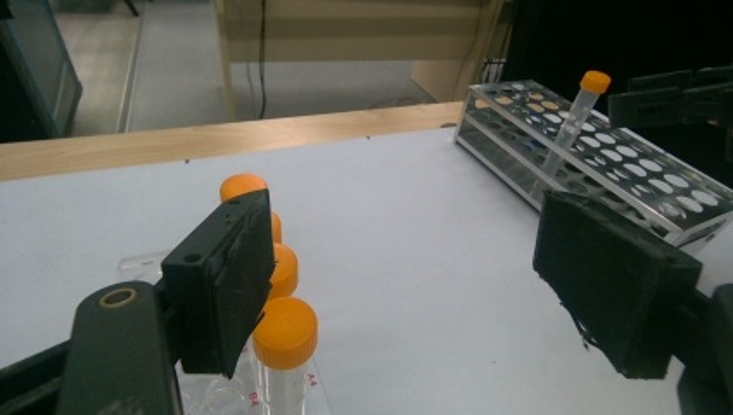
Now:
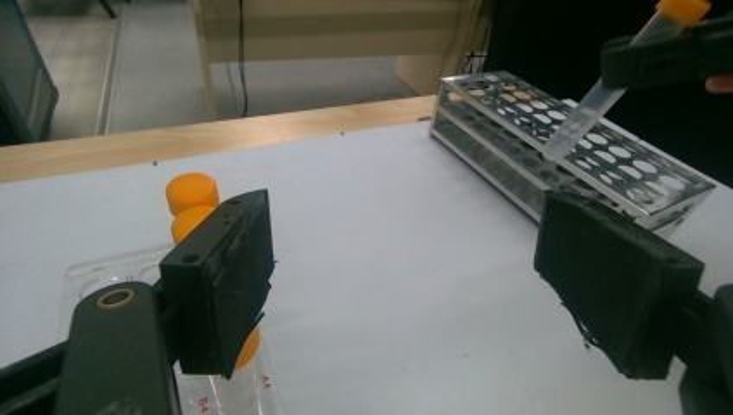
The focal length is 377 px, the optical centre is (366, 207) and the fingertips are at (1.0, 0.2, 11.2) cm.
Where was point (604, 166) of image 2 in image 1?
[635, 180]
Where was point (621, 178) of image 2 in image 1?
[652, 192]
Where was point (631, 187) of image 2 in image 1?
[662, 201]
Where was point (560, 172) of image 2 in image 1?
[588, 182]
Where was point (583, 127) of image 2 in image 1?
[612, 139]
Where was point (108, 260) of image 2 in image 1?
[154, 255]
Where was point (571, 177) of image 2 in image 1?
[600, 188]
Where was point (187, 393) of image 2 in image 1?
[238, 387]
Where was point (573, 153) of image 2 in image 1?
[602, 165]
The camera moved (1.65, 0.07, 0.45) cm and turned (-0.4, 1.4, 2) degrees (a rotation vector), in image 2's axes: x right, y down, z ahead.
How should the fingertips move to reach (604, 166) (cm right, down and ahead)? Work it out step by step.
Same point in image 1: (635, 180)
Lens distortion: small, but there's too little parallax to triangulate reliably
Estimated depth ≈ 30.5 cm
Right of the camera ≈ 19.4 cm
Down from the camera ≈ -3.4 cm
From the fingertips = (right, down, depth) - fingertips = (19.4, -3.4, 30.5) - (1.0, 0.2, 11.2) = (18.4, -3.6, 19.3) cm
If I closed now, would that point be between the fingertips? no
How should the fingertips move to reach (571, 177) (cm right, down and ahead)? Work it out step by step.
Same point in image 1: (600, 188)
Lens distortion: small
Corrected for the turn = (600, 188) rotated by (0.4, -1.4, -2) degrees = (587, 178)
Disparity in x = 587 - 571 = 16 px
Pixels from centre = 587 - 366 = 221 px
Depth = (focal length * move right - pixels from centre * move ahead) / disparity = (377 * 1.65 - 221 * 0.45) / 16 = (622.05 - 99.45) / 16 = 522.6 / 16 = 32.7 cm
Right of the camera ≈ 18.0 cm
Down from the camera ≈ -2.7 cm
From the fingertips = (right, down, depth) - fingertips = (18.0, -2.7, 32.7) - (1.0, 0.2, 11.2) = (17.0, -2.9, 21.5) cm
If I closed now, would that point be between the fingertips? no
